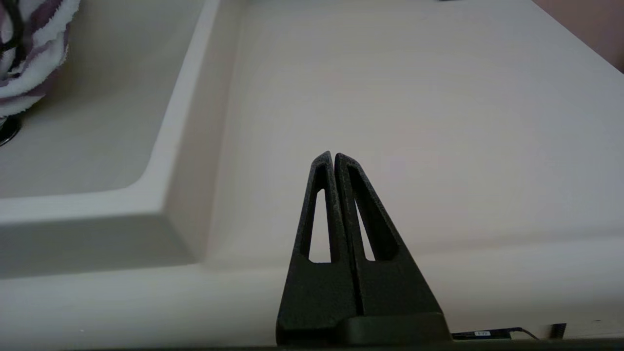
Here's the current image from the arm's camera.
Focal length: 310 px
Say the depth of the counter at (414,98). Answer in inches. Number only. 11.1
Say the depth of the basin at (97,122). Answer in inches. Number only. 13.0
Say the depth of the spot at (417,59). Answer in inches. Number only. 12.5
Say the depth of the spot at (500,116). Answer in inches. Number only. 10.4
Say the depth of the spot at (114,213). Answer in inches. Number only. 5.9
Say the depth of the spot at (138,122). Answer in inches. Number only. 12.6
